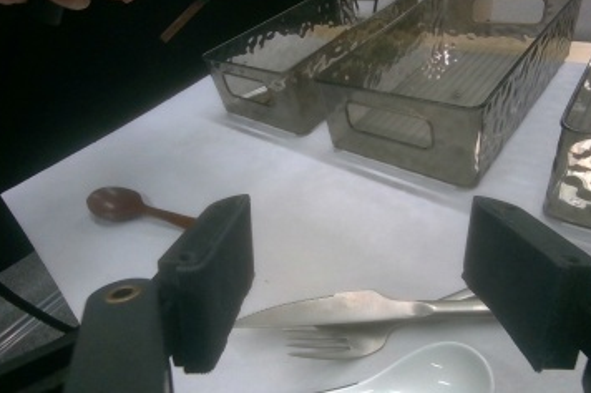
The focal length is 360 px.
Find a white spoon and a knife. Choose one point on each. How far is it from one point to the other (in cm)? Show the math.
White spoon: at (442, 368), depth ~ 18.7 cm
Knife: at (357, 305), depth ~ 22.1 cm
Difference across the image ~ 4.7 cm
Depth difference = 22.1 - 18.7 = 3.4 cm
Straight-line distance = sqrt(difference across the image**2 + depth difference**2) = sqrt(4.7**2 + 3.4**2) = 5.8 cm
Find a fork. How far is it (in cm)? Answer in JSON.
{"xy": [349, 340], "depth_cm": 21.8}
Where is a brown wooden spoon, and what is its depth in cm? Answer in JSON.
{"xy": [115, 203], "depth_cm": 34.9}
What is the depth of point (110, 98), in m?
1.047
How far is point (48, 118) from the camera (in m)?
0.981
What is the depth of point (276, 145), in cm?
39.9
